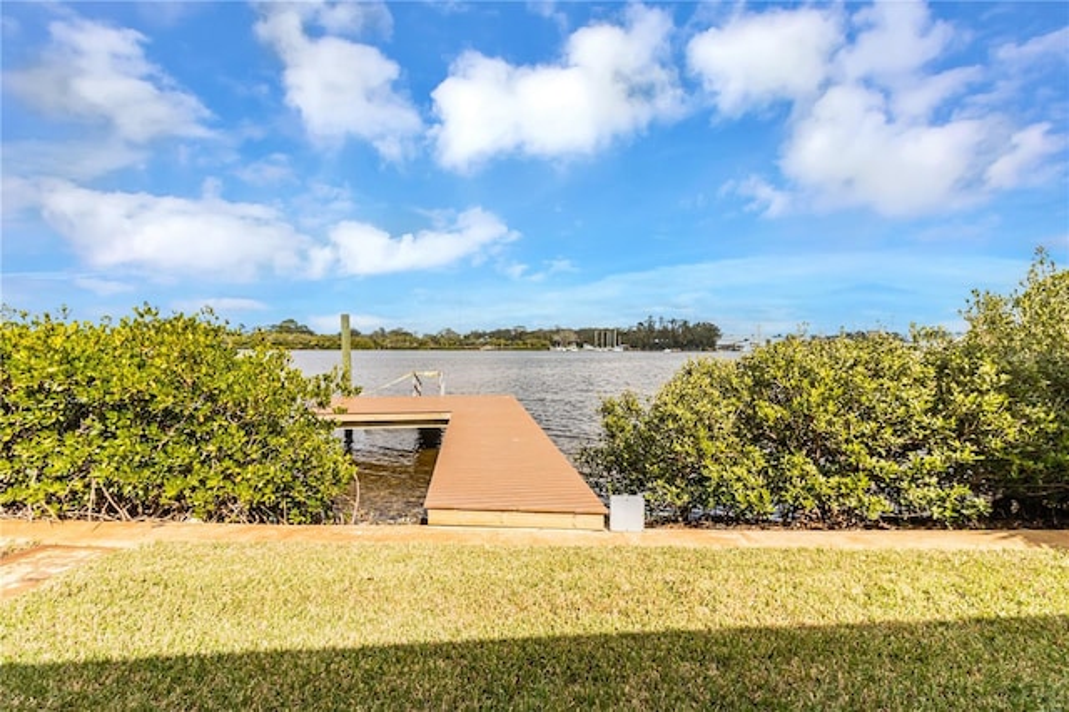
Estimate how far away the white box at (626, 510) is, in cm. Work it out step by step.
Endpoints: (626, 494), (626, 532)
Actual size ≈ 30.6 cm
Size in pixels = 532 - 494 = 38 px
Focal length ≈ 520 px
Distance from the camera = focal length × actual size / size in pixels = 520 × 30.6 / 38 = 418.7 cm
